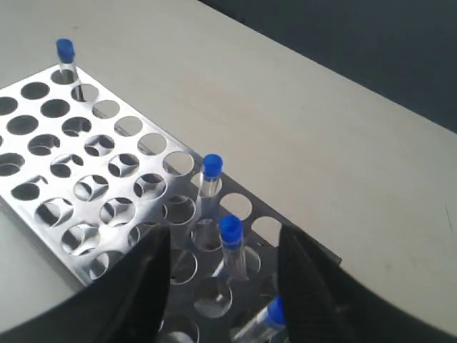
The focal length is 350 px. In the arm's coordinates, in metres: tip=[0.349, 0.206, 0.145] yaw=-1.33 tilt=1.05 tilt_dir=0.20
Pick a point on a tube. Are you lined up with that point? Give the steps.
Tube: at (230, 230)
Spot straight below the gripper: (212, 320)
Gap right in the image ≈ 0.006 m
Gap up in the image ≈ 0.034 m
Image right, in the arm's axes = (cos(yaw), sin(yaw)) = (cos(-1.33), sin(-1.33)) = (0.238, -0.971)
Image up, in the arm's axes = (-sin(yaw), cos(yaw)) = (0.971, 0.238)
Move = gap right × image right + gap up × image up = 0.006 × (0.238, -0.971) + 0.034 × (0.971, 0.238) = (0.034, 0.002) m
Target = tip + move = (0.349, 0.206) + (0.034, 0.002) = (0.383, 0.208) m
Distance to move = √(0.034² + 0.002²) = 0.034 m
Lined up (within 0.02 m)? 0.034 ≥ 0.02, so no
